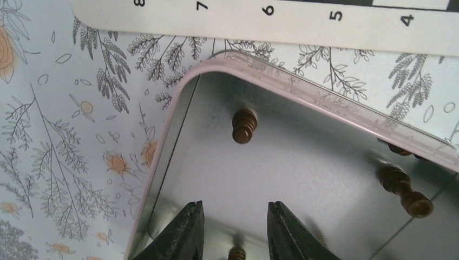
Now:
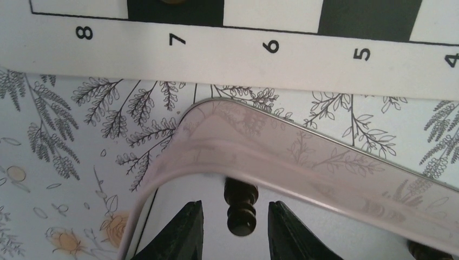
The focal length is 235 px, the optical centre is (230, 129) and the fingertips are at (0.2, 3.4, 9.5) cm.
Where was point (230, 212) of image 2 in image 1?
[235, 127]
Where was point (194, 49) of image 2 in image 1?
[213, 12]
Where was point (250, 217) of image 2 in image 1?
[249, 130]
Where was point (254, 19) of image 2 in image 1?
out of view
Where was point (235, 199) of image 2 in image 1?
[239, 120]
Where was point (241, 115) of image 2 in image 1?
[246, 62]
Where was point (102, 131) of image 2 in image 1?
[146, 75]
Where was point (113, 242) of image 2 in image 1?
[149, 166]
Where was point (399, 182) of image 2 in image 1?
[371, 121]
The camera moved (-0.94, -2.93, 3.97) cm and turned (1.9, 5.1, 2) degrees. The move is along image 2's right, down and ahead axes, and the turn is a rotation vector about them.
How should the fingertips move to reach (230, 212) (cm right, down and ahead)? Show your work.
Match in image 1: (235, 127)
Lens distortion: small
Corrected for the turn = (235, 127) rotated by (-1.9, -5.1, -2) degrees = (214, 135)
Parallax in y = 135 − 212 = -77 px
Pixels from centre = 135 − 129 = 6 px
Depth = (focal length × move down − pixels from centre × move ahead) ÷ parallax = (235 × (-2.93) − 6 × 3.97) ÷ (-77) = (-688.55 − 23.82) ÷ (-77) = -712.37 ÷ (-77) = 9.3 cm
Right of the camera = (x − centre x) × depth ÷ focal length = (230 − 230) × 9.3 ÷ 235 = 0.0 cm
Down from the camera = (y − centre y) × depth ÷ focal length = (212 − 129) × 9.3 ÷ 235 = 3.3 cm
Offset = (right, down, depth) − fingertips = (0.0, 3.3, 9.3) − (0.2, 3.4, 9.5) = (-0.2, -0.1, -0.2) cm
Is that point where the fingertips would close? yes
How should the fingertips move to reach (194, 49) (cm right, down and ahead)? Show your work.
Match in image 1: (213, 12)
Lens distortion: small
Corrected for the turn = (213, 12) rotated by (-1.9, -5.1, -2) degrees = (188, 21)
Parallax in y = 21 − 49 = -28 px
Pixels from centre = 21 − 129 = -108 px
Depth = (focal length × move down − pixels from centre × move ahead) ÷ parallax = (235 × (-2.93) − (-108) × 3.97) ÷ (-28) = (-688.55 − (-428.76)) ÷ (-28) = -259.79 ÷ (-28) = 9.3 cm
Right of the camera = (x − centre x) × depth ÷ focal length = (194 − 230) × 9.3 ÷ 235 = -1.4 cm
Down from the camera = (y − centre y) × depth ÷ focal length = (49 − 129) × 9.3 ÷ 235 = -3.2 cm
Offset = (right, down, depth) − fingertips = (-1.4, -3.2, 9.3) − (0.2, 3.4, 9.5) = (-1.6, -6.6, -0.2) cm
Is that point where the fingertips would close? no
